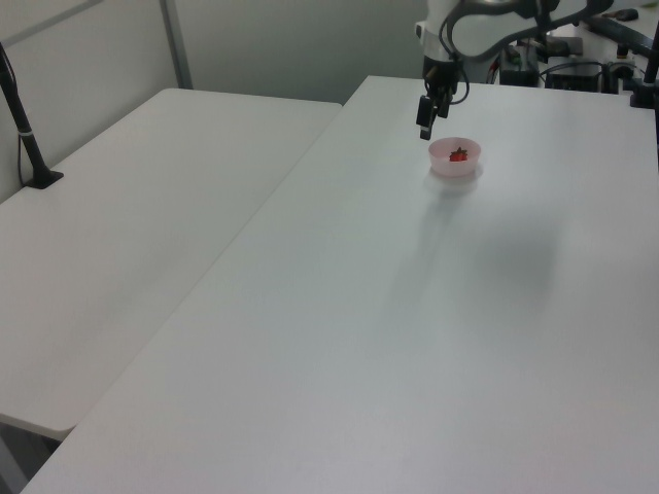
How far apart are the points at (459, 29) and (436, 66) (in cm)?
17.5
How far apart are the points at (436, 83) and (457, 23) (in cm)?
19.7
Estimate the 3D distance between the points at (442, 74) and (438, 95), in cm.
4.3
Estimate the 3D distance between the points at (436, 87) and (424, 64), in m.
0.049
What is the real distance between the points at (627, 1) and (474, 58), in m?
0.232
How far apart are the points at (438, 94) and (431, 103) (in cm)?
3.2
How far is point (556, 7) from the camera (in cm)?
92.1
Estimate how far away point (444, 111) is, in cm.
131.1
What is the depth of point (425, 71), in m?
1.189
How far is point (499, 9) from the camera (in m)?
0.959
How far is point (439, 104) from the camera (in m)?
1.218
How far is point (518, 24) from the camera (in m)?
0.956
